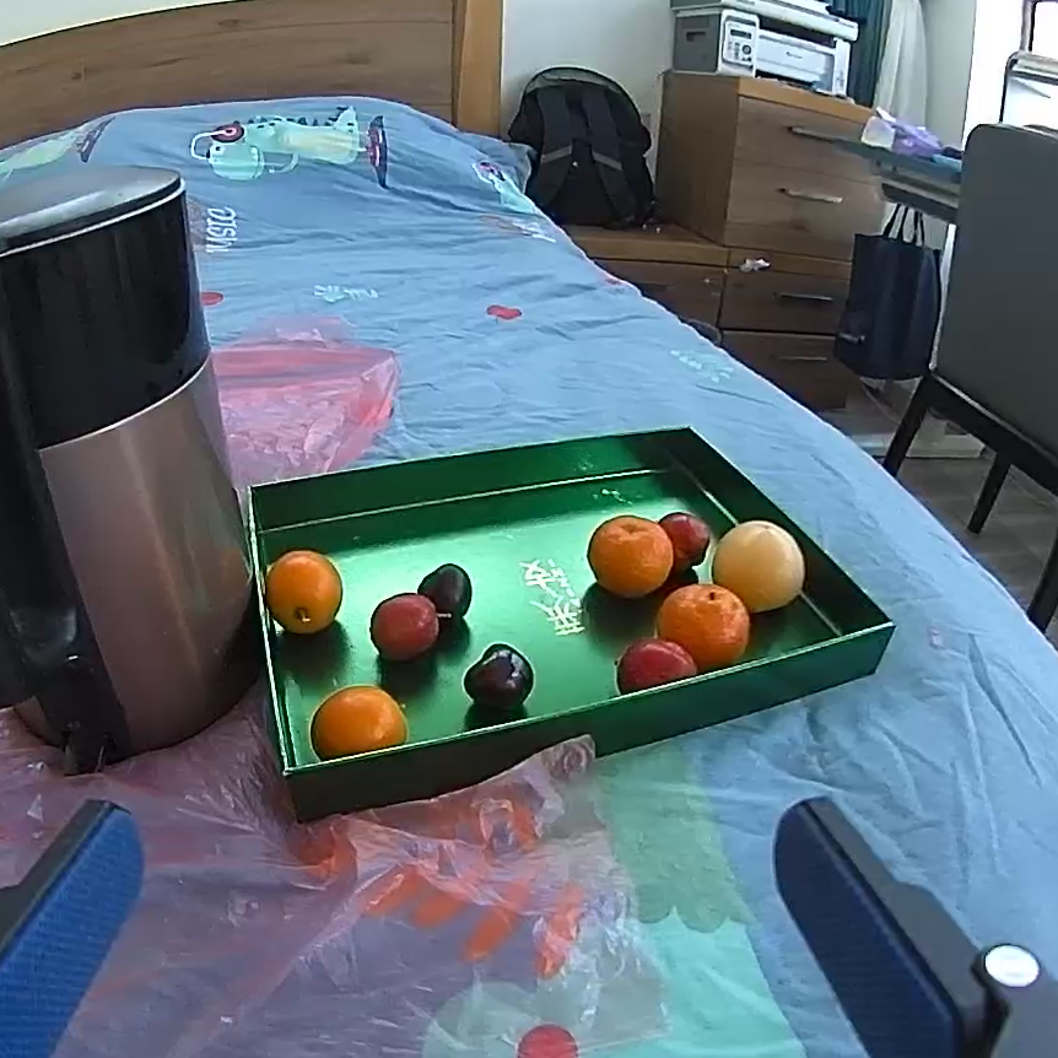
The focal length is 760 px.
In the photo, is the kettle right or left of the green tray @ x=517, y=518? left
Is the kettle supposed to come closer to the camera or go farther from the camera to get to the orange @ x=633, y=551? farther
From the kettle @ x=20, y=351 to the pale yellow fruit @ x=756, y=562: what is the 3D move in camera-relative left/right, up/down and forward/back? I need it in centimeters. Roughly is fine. 30 to the right, 6 down, 16 forward
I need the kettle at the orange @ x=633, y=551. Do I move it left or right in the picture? right
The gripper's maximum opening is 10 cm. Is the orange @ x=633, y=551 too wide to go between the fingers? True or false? false
